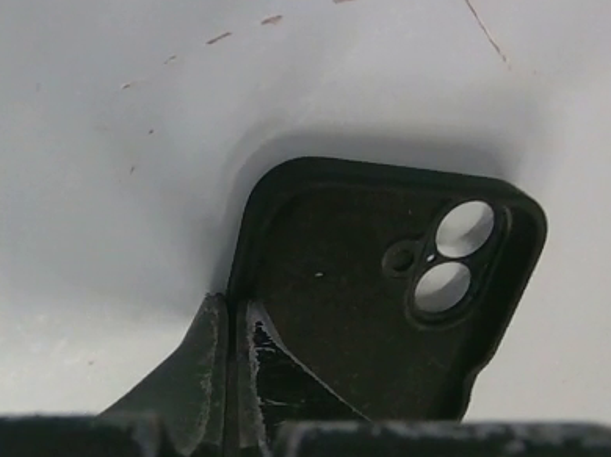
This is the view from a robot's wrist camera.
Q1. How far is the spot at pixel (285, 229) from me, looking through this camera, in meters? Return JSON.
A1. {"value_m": 0.142}

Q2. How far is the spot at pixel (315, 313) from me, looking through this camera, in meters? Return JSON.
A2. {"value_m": 0.158}

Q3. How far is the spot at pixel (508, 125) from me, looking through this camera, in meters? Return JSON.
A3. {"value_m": 0.155}

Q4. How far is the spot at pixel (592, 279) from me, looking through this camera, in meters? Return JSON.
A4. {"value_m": 0.195}

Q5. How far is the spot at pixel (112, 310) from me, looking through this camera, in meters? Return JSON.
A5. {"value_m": 0.139}

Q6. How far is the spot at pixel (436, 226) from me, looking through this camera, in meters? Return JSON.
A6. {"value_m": 0.156}

